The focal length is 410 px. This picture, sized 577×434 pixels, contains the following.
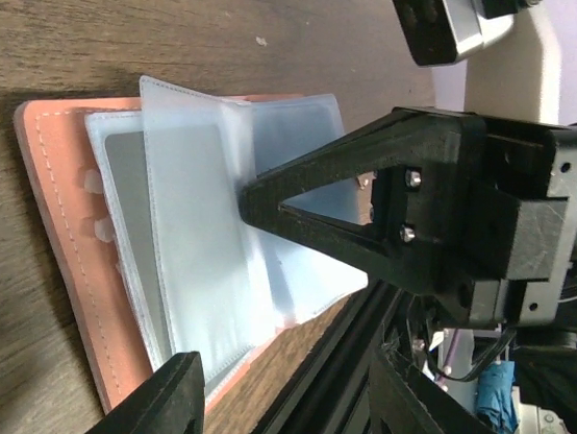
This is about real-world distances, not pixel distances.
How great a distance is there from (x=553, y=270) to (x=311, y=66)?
0.173 meters

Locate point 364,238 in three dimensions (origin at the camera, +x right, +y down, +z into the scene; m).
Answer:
(0.030, 0.009, 0.164)

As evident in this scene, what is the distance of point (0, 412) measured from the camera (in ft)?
0.289

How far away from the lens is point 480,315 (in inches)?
5.27

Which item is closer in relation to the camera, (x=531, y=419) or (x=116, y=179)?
(x=116, y=179)

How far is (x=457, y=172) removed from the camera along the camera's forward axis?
0.139 m

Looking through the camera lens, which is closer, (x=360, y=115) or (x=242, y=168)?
(x=242, y=168)

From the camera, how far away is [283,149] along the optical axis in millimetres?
180

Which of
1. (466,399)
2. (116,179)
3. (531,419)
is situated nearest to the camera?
(116,179)

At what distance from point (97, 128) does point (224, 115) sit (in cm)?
5.3

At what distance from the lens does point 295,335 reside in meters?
0.202

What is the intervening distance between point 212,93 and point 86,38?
54mm

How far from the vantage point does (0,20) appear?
0.315ft

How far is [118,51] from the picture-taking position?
0.408 feet

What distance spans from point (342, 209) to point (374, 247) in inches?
1.66

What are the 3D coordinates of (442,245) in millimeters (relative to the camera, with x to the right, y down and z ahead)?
(55, 10, 147)

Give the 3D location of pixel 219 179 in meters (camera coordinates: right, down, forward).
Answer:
(-0.024, -0.013, 0.144)

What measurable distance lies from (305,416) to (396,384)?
0.162m

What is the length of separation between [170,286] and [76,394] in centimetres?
3.7

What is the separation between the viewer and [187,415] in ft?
0.264

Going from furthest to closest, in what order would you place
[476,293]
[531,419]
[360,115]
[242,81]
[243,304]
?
[531,419] > [360,115] > [242,81] > [243,304] > [476,293]

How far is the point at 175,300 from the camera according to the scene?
0.407 feet
